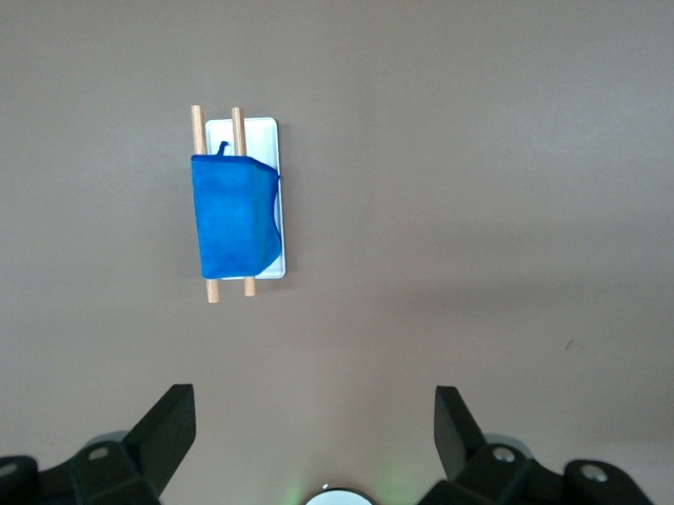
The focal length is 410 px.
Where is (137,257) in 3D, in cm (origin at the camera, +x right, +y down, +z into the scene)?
(-32.3, 0.0, 64.6)

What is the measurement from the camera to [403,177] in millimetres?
613

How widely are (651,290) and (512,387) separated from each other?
261 mm

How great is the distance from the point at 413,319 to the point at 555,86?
0.402 m

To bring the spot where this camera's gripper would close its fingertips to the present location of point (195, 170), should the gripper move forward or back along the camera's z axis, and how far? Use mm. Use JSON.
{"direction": "forward", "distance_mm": 321}

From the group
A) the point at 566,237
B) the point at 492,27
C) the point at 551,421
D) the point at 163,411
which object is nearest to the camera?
the point at 163,411

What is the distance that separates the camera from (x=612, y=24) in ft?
1.870

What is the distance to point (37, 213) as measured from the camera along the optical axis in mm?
639

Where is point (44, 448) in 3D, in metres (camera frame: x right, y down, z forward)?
(-0.515, 0.334, 0.706)

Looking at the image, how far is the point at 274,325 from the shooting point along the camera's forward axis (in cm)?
65.7

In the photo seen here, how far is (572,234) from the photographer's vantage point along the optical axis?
2.030 ft

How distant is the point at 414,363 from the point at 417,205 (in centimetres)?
25.4

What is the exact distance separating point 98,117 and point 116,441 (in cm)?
64.1

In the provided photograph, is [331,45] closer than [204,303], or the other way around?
[331,45]

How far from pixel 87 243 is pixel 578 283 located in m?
0.775

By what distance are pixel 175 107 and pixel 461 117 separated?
0.426m

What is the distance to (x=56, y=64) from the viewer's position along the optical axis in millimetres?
602

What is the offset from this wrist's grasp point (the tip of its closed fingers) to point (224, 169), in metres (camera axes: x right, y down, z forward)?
(-0.130, -0.168, 0.331)

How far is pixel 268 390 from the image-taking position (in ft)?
2.217

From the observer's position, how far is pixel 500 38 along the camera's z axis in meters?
0.577

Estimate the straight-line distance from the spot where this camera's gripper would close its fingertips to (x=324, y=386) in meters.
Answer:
0.529

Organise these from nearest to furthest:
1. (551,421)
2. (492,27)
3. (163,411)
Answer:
(163,411)
(492,27)
(551,421)

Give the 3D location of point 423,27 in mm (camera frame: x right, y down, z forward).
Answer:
(119, -328, 578)

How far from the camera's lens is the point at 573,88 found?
1.920 feet

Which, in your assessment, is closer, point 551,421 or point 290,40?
point 290,40

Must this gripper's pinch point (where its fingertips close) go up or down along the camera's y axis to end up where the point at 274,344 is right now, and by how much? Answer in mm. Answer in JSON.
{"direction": "down", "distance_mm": 80}

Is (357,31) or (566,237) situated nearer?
(357,31)
